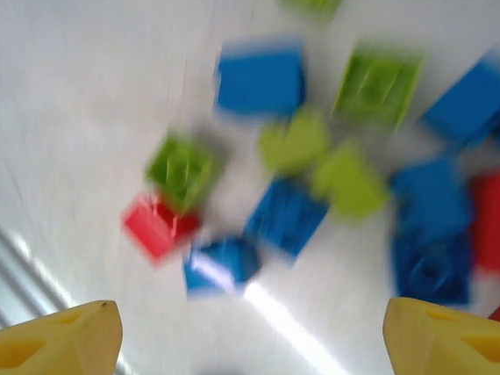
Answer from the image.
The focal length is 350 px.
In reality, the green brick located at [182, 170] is 3 centimetres wide.
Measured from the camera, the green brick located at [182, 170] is 19 centimetres away.
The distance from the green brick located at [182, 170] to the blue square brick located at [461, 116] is 13 centimetres.
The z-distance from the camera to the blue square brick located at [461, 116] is 14 centimetres.
